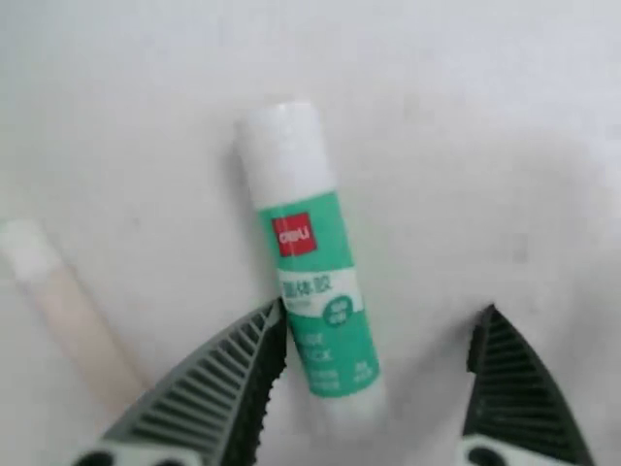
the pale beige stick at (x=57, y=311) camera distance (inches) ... 5.7
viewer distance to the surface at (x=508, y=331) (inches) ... 4.3
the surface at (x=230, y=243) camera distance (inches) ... 5.5
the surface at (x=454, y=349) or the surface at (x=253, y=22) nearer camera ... surface at (x=253, y=22)
